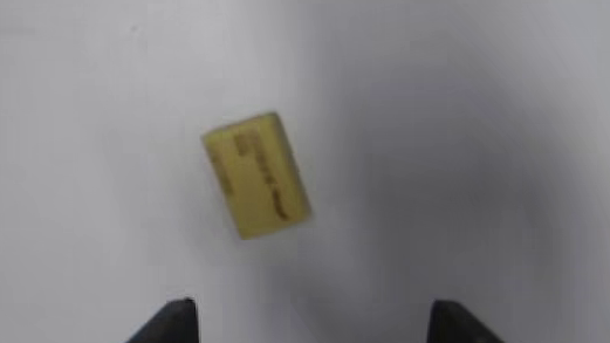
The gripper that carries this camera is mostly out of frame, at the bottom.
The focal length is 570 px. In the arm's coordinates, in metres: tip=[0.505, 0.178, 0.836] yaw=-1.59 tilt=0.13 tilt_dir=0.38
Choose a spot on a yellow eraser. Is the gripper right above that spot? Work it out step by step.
Yellow eraser: pixel (248, 151)
Going straight down, the gripper lands at: (315, 242)
Error right in the picture ≈ -0.019 m
Error up in the picture ≈ 0.032 m
Picture right, in the arm's axes = (cos(yaw), sin(yaw)) = (cos(-1.59), sin(-1.59)) = (-0.019, -1.000)
Picture up, in the arm's axes = (-sin(yaw), cos(yaw)) = (1.000, -0.019)
Move = error right × picture right + error up × picture up = -0.019 × (-0.019, -1.000) + 0.032 × (1.000, -0.019) = (0.032, 0.018) m
New position = tip + move = (0.505, 0.178) + (0.032, 0.018) = (0.537, 0.196) m
Distance to move = √(0.032² + 0.018²) = 0.037 m
Lined up (within 0.02 m)? 0.037 ≥ 0.02, so no
